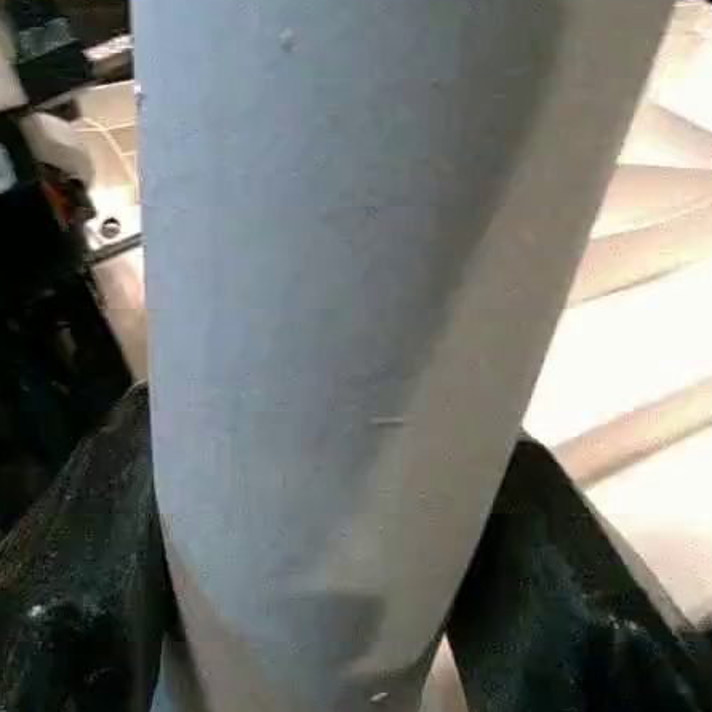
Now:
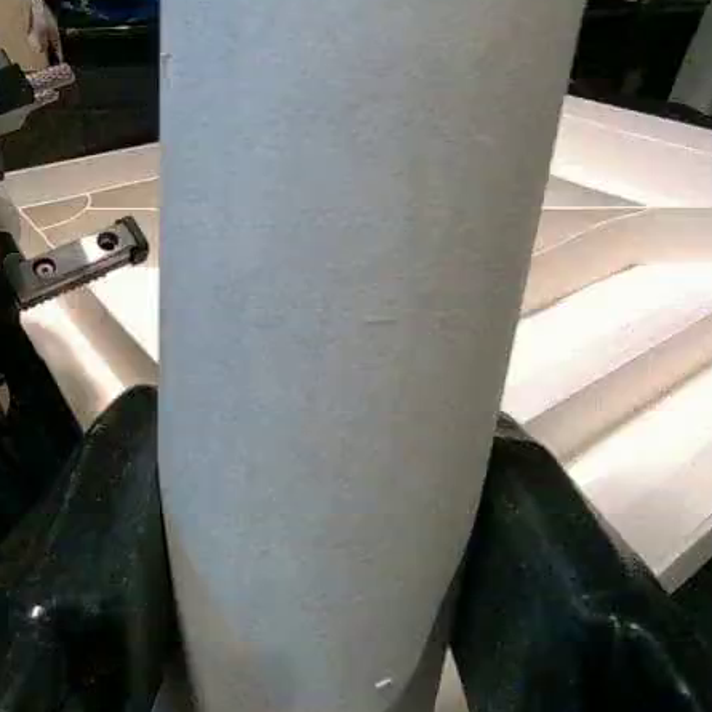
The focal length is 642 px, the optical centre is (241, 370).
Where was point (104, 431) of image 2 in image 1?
on the gripper
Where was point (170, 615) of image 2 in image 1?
on the gripper
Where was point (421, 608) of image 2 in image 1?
on the gripper
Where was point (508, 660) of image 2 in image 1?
on the gripper
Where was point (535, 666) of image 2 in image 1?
on the gripper
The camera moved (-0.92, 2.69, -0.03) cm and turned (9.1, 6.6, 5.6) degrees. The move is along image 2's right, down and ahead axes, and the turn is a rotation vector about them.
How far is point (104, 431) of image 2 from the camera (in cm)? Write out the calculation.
In image 1: it moves with the camera, so can't triangulate
Depth by eye ≈ 7.5 cm
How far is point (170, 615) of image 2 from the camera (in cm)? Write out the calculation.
In image 1: it moves with the camera, so can't triangulate
Depth by eye ≈ 7.2 cm
